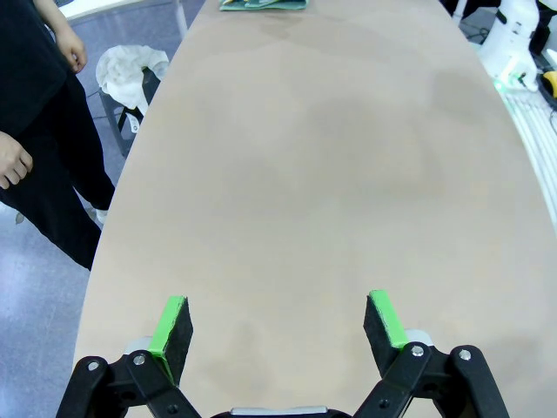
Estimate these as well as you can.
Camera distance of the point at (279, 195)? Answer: 35.7 centimeters
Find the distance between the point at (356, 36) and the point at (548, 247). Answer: 48.5 centimeters
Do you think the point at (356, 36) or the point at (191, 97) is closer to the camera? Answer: The point at (191, 97)
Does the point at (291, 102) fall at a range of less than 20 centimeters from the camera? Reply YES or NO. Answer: NO
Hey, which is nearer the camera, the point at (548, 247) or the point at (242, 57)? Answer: The point at (548, 247)
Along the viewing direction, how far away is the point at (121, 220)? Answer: 34.9 centimeters
